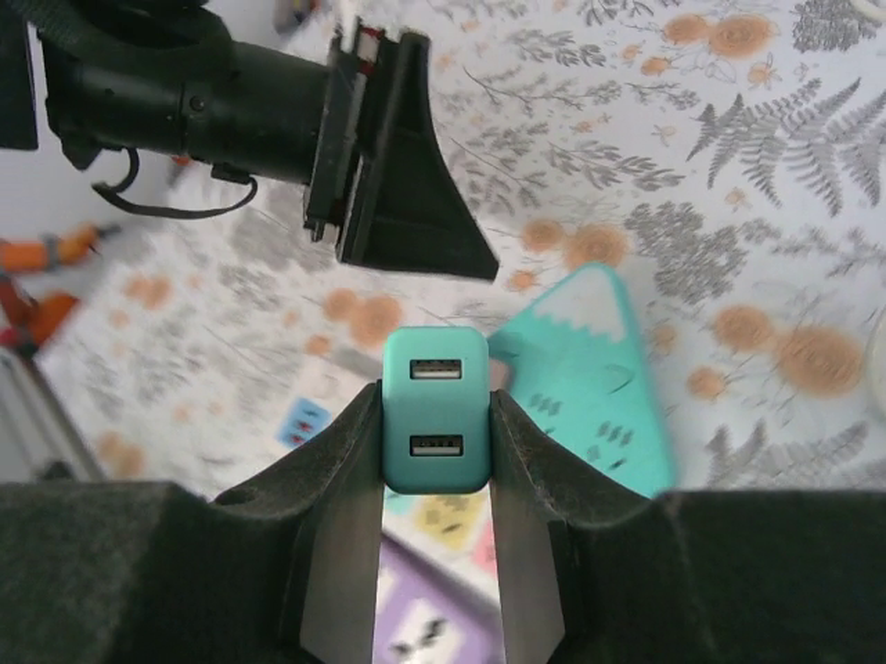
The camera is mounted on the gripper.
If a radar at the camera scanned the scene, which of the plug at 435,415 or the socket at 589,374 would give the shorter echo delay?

The plug.

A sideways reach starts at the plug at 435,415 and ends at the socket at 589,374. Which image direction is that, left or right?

Right.

